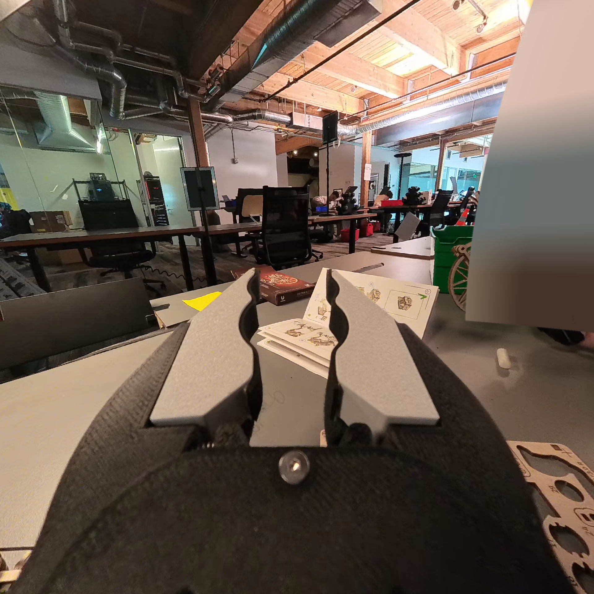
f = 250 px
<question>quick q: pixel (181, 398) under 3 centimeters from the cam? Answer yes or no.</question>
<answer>No.</answer>
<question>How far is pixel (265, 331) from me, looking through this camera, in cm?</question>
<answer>30 centimeters.</answer>
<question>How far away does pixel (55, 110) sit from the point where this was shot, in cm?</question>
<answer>408 centimeters.</answer>
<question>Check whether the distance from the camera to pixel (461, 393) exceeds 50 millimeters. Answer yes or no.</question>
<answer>Yes.</answer>
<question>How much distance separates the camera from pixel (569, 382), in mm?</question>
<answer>228 millimeters.</answer>
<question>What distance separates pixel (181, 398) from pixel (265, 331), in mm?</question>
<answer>237 millimeters.</answer>
